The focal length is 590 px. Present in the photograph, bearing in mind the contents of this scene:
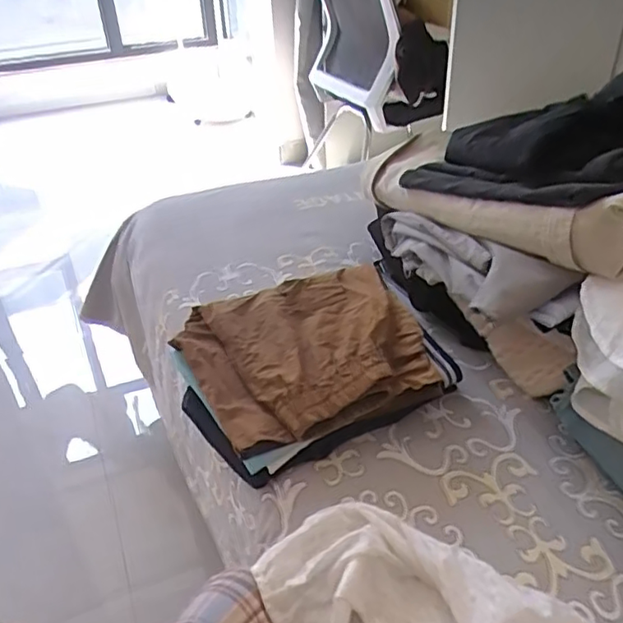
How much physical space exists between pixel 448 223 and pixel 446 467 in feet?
1.012

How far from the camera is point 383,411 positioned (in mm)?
663

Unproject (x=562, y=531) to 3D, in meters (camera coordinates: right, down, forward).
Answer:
(0.246, 0.215, 0.582)

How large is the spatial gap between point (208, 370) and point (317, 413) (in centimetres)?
15.7

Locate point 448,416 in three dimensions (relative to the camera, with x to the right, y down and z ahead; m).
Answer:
(0.164, 0.126, 0.713)

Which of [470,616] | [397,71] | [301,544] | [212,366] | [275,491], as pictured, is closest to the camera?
[470,616]

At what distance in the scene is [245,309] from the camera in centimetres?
79.1

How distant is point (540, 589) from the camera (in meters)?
0.533

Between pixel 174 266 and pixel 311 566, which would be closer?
pixel 311 566

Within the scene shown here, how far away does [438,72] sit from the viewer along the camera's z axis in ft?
6.485

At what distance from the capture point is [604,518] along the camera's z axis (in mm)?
594

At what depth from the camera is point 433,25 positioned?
6.662ft

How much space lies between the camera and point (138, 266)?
3.714 ft

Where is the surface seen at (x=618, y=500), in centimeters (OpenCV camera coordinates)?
(31.8, 19.5, 61.5)

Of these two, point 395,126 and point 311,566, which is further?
point 395,126

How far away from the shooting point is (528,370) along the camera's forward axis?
0.728 m

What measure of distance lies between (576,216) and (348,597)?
416mm

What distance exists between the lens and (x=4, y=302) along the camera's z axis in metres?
2.090

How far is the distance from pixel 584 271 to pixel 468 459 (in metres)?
0.236

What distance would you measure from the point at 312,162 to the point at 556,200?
1.922 m

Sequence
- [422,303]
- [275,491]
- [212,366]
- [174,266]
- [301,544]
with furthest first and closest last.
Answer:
[174,266] → [422,303] → [212,366] → [275,491] → [301,544]

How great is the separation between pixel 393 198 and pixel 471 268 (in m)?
0.251

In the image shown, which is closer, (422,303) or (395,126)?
(422,303)
